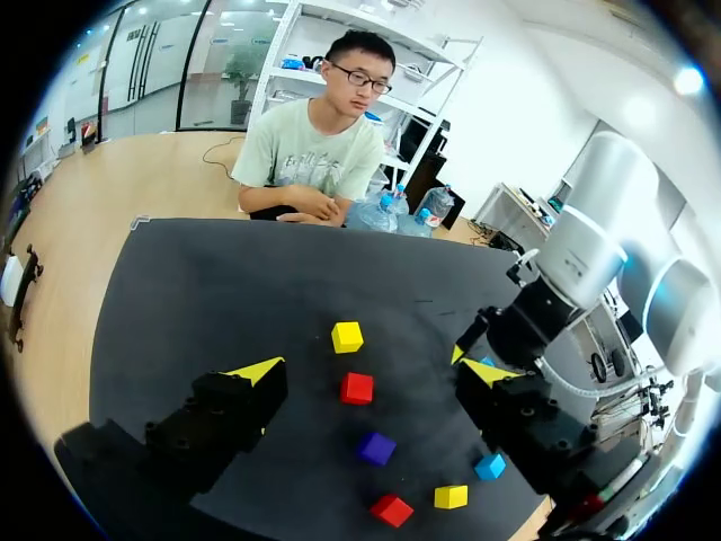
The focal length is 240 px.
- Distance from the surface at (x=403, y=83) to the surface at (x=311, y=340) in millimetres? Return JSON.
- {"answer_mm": 1503}
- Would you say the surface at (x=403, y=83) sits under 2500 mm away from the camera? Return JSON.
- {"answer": true}
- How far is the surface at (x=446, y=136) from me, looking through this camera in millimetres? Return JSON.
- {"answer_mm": 1895}
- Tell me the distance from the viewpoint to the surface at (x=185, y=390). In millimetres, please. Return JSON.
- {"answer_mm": 177}
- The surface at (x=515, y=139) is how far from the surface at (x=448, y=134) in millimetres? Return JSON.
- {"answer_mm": 941}
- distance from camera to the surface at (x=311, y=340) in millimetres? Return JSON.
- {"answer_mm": 292}
